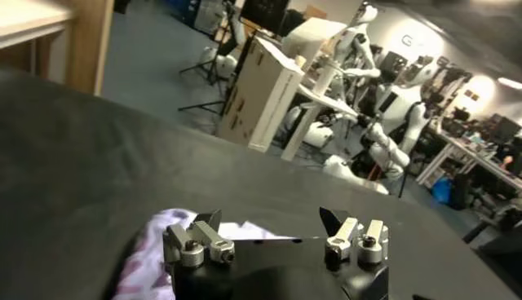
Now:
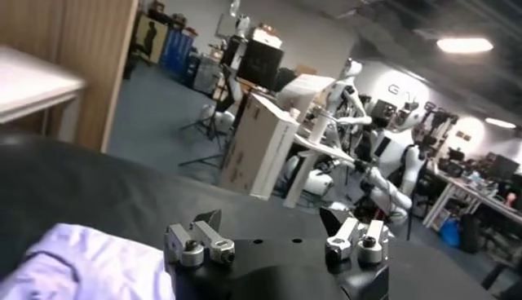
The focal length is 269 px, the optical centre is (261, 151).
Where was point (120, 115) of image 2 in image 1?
[116, 53]
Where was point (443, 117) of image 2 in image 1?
[456, 75]
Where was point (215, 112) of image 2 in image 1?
[217, 56]
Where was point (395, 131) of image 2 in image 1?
[404, 87]
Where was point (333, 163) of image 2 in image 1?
[336, 116]
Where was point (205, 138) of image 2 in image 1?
[206, 83]
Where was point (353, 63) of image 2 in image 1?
[368, 8]
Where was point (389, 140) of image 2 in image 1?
[396, 96]
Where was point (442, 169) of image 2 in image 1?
[444, 129]
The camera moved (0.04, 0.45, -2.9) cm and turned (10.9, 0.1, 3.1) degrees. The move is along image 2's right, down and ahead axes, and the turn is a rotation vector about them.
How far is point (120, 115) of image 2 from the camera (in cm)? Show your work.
In image 1: (116, 53)
Lens distortion: small
Corrected for the turn = (116, 53) rotated by (-10.9, -0.1, -3.1) degrees = (119, 115)
Shift in x = 119 − 120 = -1 px, too small to triangulate
Depth ≈ 296.4 cm
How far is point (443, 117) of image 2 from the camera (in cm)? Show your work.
In image 1: (456, 75)
Lens distortion: small
Corrected for the turn = (456, 75) rotated by (-10.9, -0.1, -3.1) degrees = (445, 118)
Shift in x = 445 − 443 = 2 px, too small to triangulate
Depth ≈ 222.8 cm
